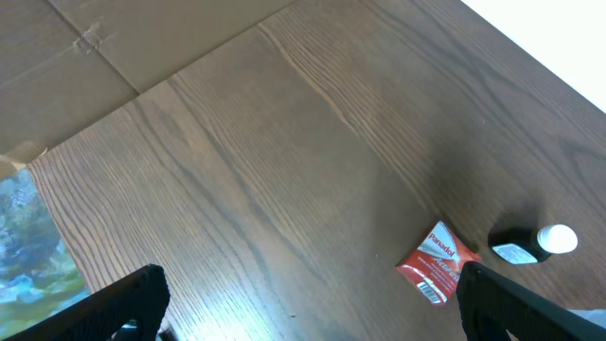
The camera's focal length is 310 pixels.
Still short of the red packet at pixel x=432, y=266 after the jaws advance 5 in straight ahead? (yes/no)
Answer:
yes
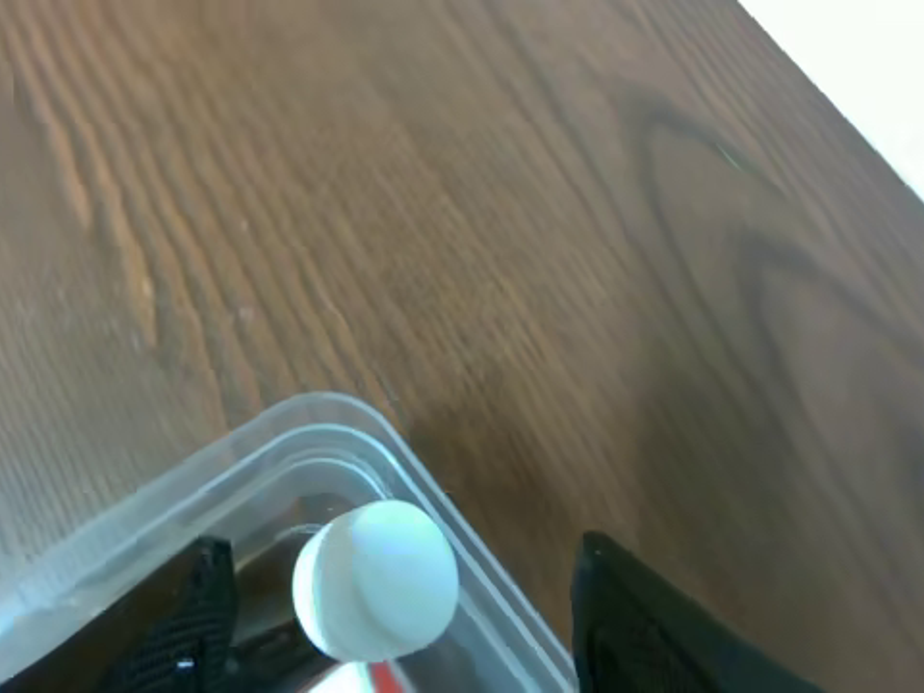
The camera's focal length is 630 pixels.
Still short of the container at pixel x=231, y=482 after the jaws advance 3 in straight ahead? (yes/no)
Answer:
yes
